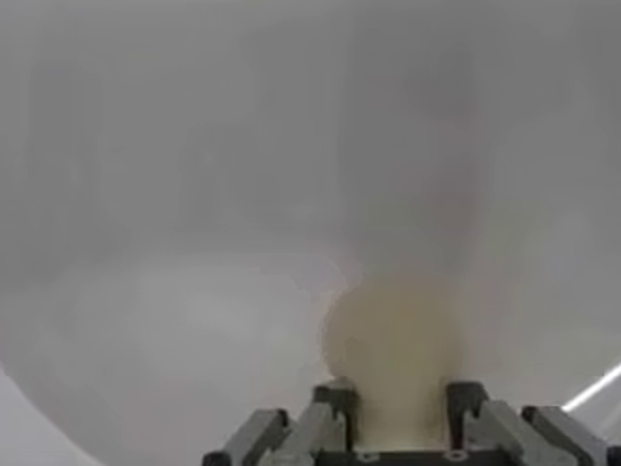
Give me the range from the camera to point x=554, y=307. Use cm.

25.6 cm

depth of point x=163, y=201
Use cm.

25.0 cm

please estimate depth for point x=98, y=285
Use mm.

253 mm

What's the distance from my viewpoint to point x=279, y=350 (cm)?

25.9 cm

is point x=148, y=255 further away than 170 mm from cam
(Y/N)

Y

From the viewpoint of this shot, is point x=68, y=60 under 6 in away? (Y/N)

N

